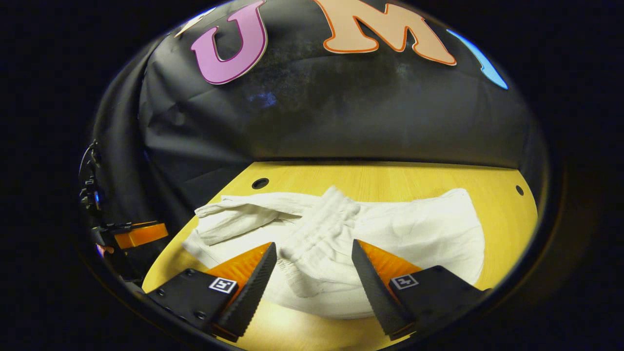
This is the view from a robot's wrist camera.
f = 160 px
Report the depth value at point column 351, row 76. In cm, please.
26.8 cm
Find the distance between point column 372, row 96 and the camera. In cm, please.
28.8 cm
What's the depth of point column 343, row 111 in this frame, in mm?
337 mm
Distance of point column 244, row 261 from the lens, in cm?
10.4 cm
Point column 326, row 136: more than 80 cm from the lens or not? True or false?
false
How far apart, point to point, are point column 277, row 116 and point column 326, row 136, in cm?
15.0 cm
